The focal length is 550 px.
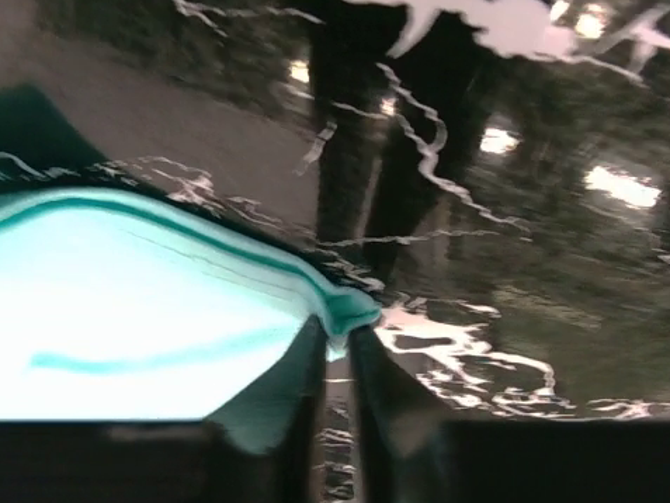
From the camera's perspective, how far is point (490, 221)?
0.10 meters

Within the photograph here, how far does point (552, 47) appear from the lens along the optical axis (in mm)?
71

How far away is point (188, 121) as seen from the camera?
0.304 ft

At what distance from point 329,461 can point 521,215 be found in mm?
247

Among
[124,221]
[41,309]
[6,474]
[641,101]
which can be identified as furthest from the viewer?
[41,309]

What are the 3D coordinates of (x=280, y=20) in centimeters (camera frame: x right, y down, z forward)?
(-0.7, -3.1, 7.3)

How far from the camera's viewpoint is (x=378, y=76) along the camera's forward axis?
0.08 metres

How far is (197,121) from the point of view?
0.09 meters

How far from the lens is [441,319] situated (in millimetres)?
141

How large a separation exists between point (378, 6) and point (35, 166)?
0.253 ft

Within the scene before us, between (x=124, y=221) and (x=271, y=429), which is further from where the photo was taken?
(x=124, y=221)

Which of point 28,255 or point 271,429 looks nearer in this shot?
point 271,429

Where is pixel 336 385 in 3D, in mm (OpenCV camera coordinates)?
(1, 48, 196)

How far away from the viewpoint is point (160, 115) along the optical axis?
9.3cm

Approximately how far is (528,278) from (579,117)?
1.85 inches

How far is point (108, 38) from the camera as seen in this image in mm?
80

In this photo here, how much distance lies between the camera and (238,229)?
0.390ft

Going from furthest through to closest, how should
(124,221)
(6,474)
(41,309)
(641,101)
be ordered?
(41,309) > (124,221) > (641,101) > (6,474)

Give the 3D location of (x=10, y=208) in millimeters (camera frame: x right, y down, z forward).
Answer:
(-67, -9, 113)

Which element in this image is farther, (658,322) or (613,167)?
(658,322)

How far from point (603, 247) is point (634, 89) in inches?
1.55

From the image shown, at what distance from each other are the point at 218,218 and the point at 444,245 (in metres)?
0.05

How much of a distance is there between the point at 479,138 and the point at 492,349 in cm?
8.2
